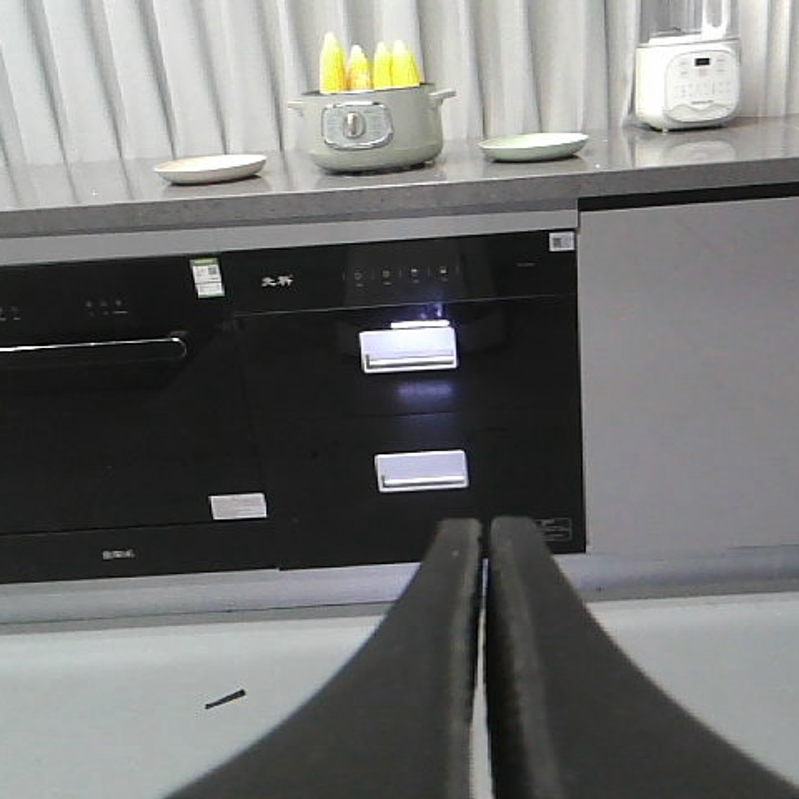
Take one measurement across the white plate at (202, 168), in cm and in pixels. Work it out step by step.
True size ~ 17.5 cm
Opposite edges: (157, 172), (262, 165)
Size in the image = sqrt((262 - 157)**2 + (172 - 165)**2) = 105 px
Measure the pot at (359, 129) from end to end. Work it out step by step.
True size ~ 23.1 cm
Opposite edges: (306, 134), (440, 123)
Size in the image = sqrt((440 - 306)**2 + (134 - 123)**2) = 134 px
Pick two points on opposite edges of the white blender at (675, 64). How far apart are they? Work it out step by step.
True size ~ 20.0 cm
Opposite edges: (636, 64), (738, 64)
Size in the image = 738 - 636 = 102 px
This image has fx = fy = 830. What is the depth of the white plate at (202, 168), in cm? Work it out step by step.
Distance = focal length * true size / size in the image = 830 * 17.5 / 105 = 138.3 cm
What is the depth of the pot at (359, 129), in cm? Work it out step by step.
Distance = focal length * true size / size in the image = 830 * 23.1 / 134 = 143.1 cm
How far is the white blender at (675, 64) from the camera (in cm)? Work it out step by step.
Distance = focal length * true size / size in the image = 830 * 20.0 / 102 = 162.7 cm
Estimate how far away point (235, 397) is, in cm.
146.4
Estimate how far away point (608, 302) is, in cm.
138.8
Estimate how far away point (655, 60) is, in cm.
166.8
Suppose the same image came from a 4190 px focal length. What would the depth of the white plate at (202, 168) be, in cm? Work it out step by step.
Distance = focal length * true size / size in the image = 4190 * 17.5 / 105 = 698.3 cm
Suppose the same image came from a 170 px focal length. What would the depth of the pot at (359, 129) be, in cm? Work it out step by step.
Distance = focal length * true size / size in the image = 170 * 23.1 / 134 = 29.3 cm
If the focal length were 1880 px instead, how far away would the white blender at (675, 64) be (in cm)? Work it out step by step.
Distance = focal length * true size / size in the image = 1880 * 20.0 / 102 = 368.6 cm
